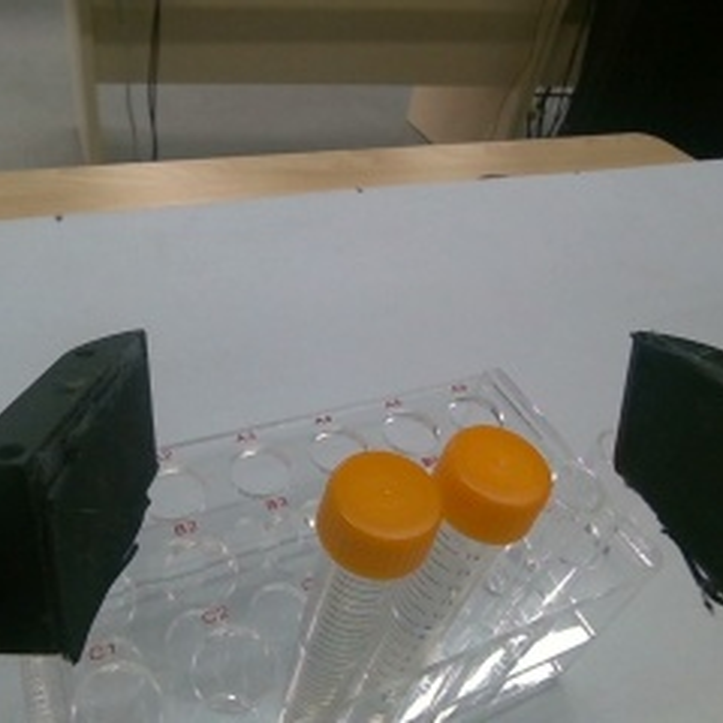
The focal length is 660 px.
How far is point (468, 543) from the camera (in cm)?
12.5
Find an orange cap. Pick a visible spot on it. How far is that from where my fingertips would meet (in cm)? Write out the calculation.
Where the fingertips would meet: at (374, 405), depth ~ 11.4 cm
Orange cap: at (378, 504), depth ~ 11.2 cm
Ahead = object depth - fingertip depth = 11.2 - 11.4 = -0.2 cm
Right of the fingertips ~ 0.1 cm
Down from the fingertips ~ 1.7 cm
Straight-line distance = sqrt(ahead**2 + right**2 + down**2) = sqrt((-0.2)**2 + 0.1**2 + 1.7**2) = 1.7 cm
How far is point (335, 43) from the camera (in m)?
1.536
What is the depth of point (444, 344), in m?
0.344
